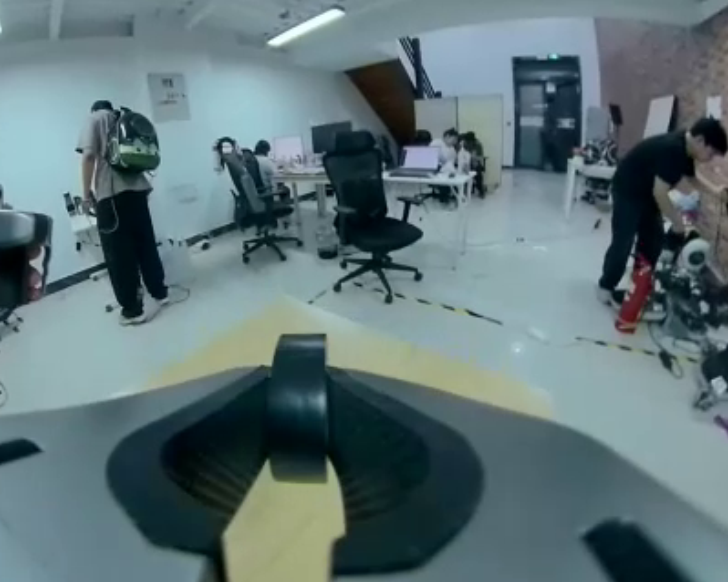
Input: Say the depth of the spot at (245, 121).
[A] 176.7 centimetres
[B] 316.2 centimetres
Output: [B]
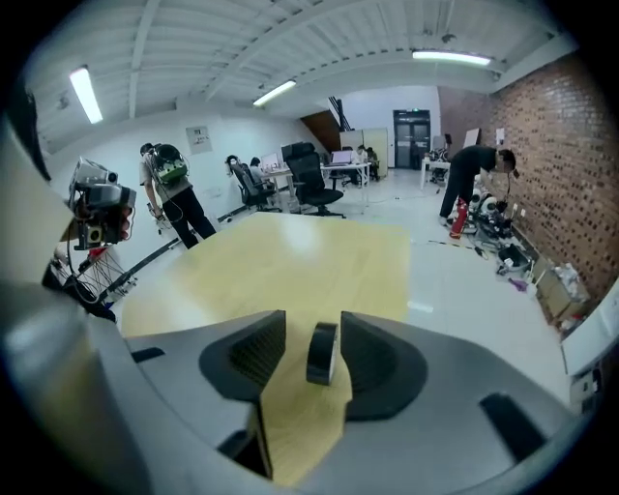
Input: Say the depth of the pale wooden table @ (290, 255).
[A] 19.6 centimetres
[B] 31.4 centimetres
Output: [B]
